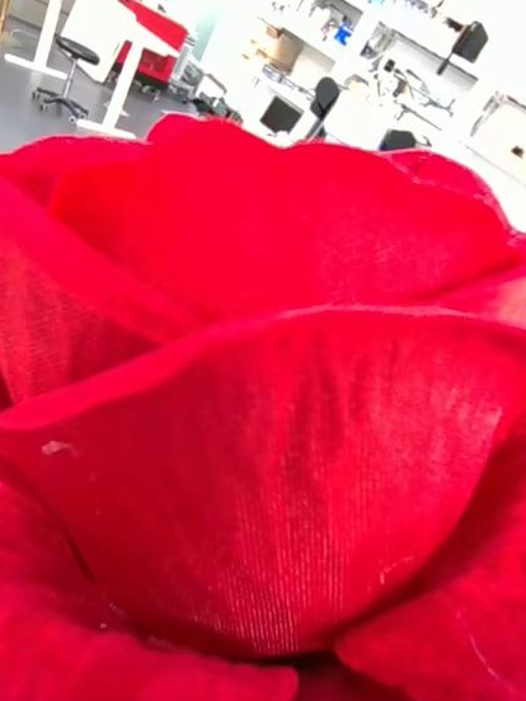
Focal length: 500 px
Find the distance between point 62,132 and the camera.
3.72 m
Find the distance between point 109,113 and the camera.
4.28 m
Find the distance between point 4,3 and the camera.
4.55 m
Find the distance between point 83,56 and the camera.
4.12 m
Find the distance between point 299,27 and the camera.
5.00 m
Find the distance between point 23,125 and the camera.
3.48 m
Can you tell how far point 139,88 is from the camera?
5.26 m
